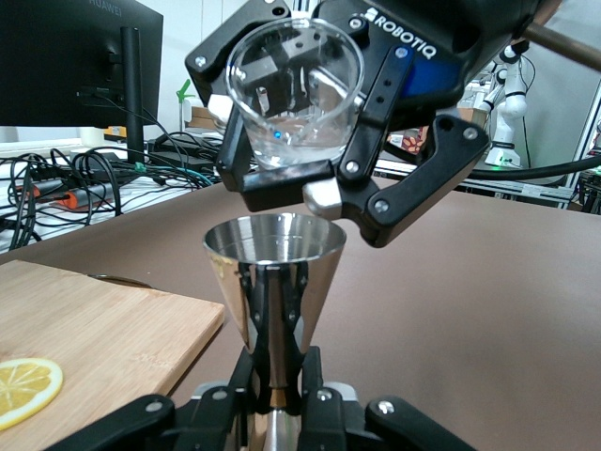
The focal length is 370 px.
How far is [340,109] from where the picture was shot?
0.146m

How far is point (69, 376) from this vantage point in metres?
0.241

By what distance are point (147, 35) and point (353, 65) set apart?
3.487 feet

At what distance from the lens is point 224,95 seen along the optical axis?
0.180 meters

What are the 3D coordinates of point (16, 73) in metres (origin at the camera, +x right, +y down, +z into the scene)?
(-0.531, -0.288, 0.668)

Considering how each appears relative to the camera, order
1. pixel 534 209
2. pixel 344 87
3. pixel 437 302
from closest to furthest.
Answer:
pixel 344 87 → pixel 437 302 → pixel 534 209

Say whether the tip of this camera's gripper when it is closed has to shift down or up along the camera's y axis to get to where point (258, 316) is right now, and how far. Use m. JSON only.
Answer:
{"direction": "up", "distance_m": 0.037}

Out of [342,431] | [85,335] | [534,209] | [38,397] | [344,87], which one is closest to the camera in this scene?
[342,431]

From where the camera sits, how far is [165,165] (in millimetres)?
936

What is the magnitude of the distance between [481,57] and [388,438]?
173 mm

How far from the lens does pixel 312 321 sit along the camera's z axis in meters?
0.113

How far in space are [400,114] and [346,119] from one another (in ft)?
0.117

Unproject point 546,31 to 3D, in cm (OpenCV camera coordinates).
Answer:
(12.0, -9.8, 17.8)

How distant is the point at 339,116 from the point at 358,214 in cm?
4.1

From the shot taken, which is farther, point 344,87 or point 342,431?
point 344,87

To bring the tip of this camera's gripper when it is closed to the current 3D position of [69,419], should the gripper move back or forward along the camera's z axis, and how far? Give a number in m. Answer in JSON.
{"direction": "forward", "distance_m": 0.047}

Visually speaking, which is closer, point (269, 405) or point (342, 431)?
point (342, 431)

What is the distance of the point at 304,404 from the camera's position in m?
0.114

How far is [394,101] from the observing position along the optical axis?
163 mm

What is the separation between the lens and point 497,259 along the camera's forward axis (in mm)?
626

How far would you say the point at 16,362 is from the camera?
0.244 meters

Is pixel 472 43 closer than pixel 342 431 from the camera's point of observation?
No

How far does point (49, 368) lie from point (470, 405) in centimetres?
31.0

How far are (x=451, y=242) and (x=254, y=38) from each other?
61.2cm

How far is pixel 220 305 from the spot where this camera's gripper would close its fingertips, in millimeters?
194

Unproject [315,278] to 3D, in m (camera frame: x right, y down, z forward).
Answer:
(0.003, 0.014, 0.104)

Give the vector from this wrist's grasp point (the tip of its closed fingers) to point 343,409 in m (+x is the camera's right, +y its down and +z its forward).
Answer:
(0.023, -0.006, -0.052)
